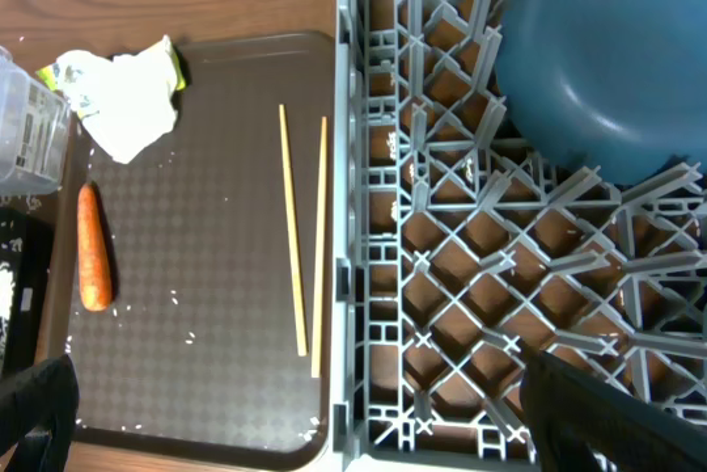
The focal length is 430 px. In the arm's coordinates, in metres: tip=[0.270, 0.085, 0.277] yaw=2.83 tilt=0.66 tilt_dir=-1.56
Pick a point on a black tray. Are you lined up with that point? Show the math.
Black tray: pixel (28, 262)
Where the gripper would land, going straight down: (385, 338)
Error right in the image ≈ -0.357 m
Error up in the image ≈ 0.069 m
Image right, in the arm's axes = (cos(yaw), sin(yaw)) = (cos(2.83), sin(2.83)) = (-0.952, 0.307)
Image up, in the arm's axes = (-sin(yaw), cos(yaw)) = (-0.307, -0.952)
Move = error right · image right + error up · image up = -0.357 · (-0.952, 0.307) + 0.069 · (-0.307, -0.952) = (0.319, -0.175) m
New position = tip + move = (0.270, 0.085) + (0.319, -0.175) = (0.589, -0.090) m
Length of the move = √(0.319² + (-0.175)²) = 0.364 m
Lined up (within 0.02 m)? 0.364 ≥ 0.02, so no
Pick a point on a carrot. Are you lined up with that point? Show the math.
Carrot: pixel (94, 273)
Where the gripper would land, going straight down: (385, 338)
Error right in the image ≈ -0.280 m
Error up in the image ≈ 0.057 m
Image right, in the arm's axes = (cos(yaw), sin(yaw)) = (cos(2.83), sin(2.83)) = (-0.952, 0.307)
Image up, in the arm's axes = (-sin(yaw), cos(yaw)) = (-0.307, -0.952)
Move = error right · image right + error up · image up = -0.280 · (-0.952, 0.307) + 0.057 · (-0.307, -0.952) = (0.249, -0.140) m
New position = tip + move = (0.270, 0.085) + (0.249, -0.140) = (0.519, -0.055) m
Length of the move = √(0.249² + (-0.140)²) = 0.286 m
Lined up (within 0.02 m)? 0.286 ≥ 0.02, so no
